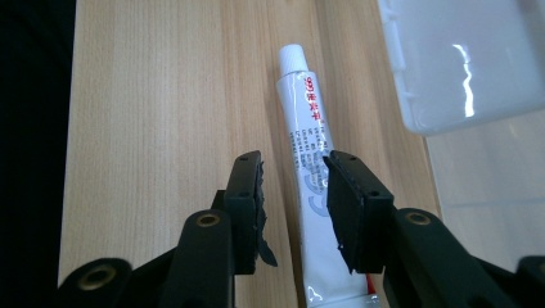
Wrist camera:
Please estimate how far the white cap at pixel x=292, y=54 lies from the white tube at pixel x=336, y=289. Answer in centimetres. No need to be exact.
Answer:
Around 12 cm.
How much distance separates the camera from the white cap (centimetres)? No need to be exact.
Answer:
Around 14 cm.
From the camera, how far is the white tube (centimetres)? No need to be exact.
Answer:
Around 13 cm.
